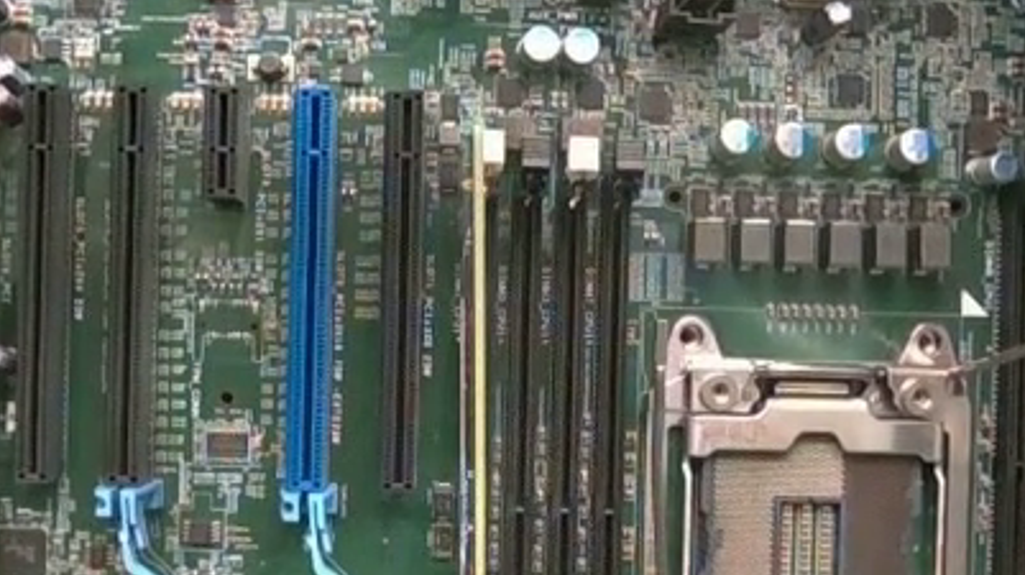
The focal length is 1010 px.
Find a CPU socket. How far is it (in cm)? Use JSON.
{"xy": [809, 486], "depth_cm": 23.1}
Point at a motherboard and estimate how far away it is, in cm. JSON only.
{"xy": [313, 379], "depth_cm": 22.3}
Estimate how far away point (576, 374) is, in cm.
23.2
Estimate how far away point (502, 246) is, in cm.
23.1
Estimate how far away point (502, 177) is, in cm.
22.7
